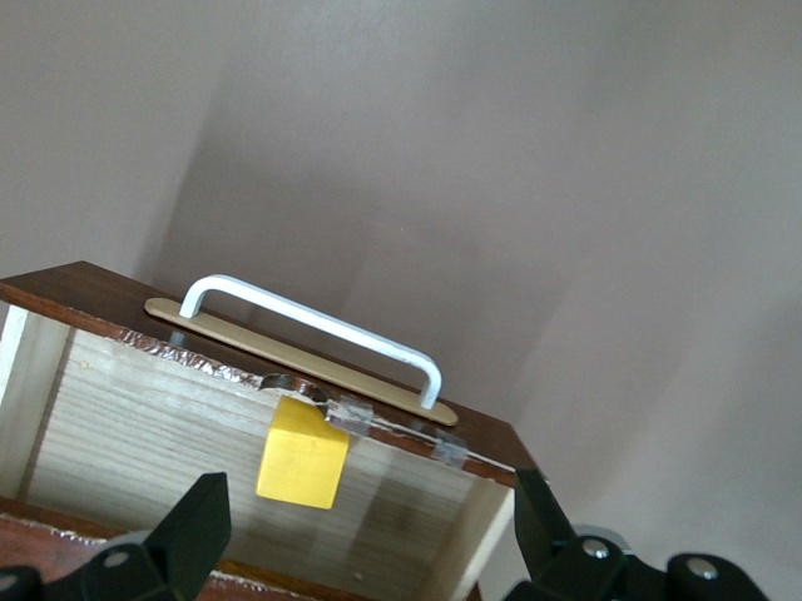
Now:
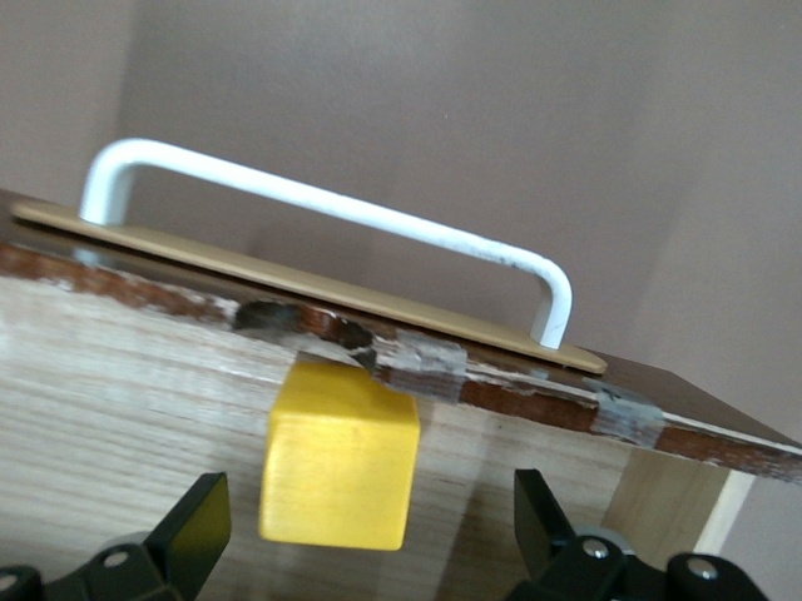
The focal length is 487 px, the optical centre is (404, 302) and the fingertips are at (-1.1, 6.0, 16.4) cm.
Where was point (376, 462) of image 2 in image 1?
[323, 460]
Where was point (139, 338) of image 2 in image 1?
[191, 371]
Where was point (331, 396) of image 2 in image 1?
[301, 421]
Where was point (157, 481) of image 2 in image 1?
[189, 456]
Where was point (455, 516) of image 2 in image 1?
[368, 496]
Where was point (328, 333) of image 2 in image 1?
[305, 392]
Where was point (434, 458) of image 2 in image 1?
[359, 460]
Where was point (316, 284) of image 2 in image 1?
[302, 361]
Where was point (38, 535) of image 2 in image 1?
[111, 480]
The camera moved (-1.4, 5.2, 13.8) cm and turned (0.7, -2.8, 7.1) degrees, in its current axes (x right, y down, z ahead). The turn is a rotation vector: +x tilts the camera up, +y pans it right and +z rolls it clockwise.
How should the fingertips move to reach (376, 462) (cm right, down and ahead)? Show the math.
In image 1: (323, 460)
Lens distortion: small
Without the rotation = (323, 460) rotated by (-0.7, 2.8, -7.1) degrees = (367, 473)
Parallax in y = 473 - 462 = 11 px
Pixels from centre = 473 - 302 = 171 px
Depth = (focal length × move down - pixels from centre × move ahead) / parallax = (487 × 5.2 - 171 × 13.8) / 11 = (2532.4 - 2359.8) / 11 = 172.6 / 11 = 15.7 cm
Right of the camera = (x - centre x) × depth / focal length = (376 - 404) × 15.7 / 487 = -0.9 cm
Down from the camera = (y - centre y) × depth / focal length = (462 - 302) × 15.7 / 487 = 5.2 cm
Offset = (right, down, depth) - fingertips = (-0.9, 5.2, 15.7) - (-1.1, 6.0, 16.4) = (0.2, -0.8, -0.7) cm
Would the fingertips close on that exact spot? yes
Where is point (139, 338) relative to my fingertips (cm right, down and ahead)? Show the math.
In image 1: (191, 371)
Lens distortion: small
Without the rotation = (191, 371) rotated by (-0.7, 2.8, -7.1) degrees = (229, 400)
Parallax in x = 229 - 139 = 90 px
Pixels from centre = 229 - 404 = -175 px
Depth = (focal length × move right - pixels from centre × move ahead) / parallax = (487 × (-1.4) - (-175) × 13.8) / 90 = (-681.8 - (-2415)) / 90 = 1733.2 / 90 = 19.3 cm
Right of the camera = (x - centre x) × depth / focal length = (139 - 404) × 19.3 / 487 = -10.5 cm
Down from the camera = (y - centre y) × depth / focal length = (338 - 302) × 19.3 / 487 = 1.4 cm
Offset = (right, down, depth) - fingertips = (-10.5, 1.4, 19.3) - (-1.1, 6.0, 16.4) = (-9.4, -4.6, 2.9) cm
Would the fingertips close on that exact spot? no
